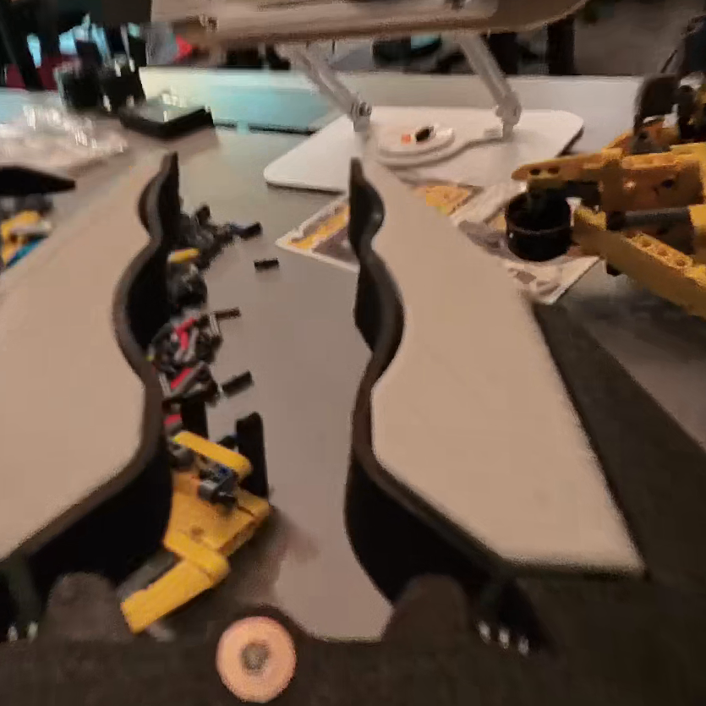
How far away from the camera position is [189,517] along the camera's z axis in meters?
0.27

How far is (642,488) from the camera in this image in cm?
7.7

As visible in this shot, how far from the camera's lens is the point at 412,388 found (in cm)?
8.4

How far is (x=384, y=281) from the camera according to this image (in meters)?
0.10

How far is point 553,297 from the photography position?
0.37 metres

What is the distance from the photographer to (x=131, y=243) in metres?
0.10

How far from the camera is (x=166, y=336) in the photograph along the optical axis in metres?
0.39

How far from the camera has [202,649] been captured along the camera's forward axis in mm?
57

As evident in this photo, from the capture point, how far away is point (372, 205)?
120 mm
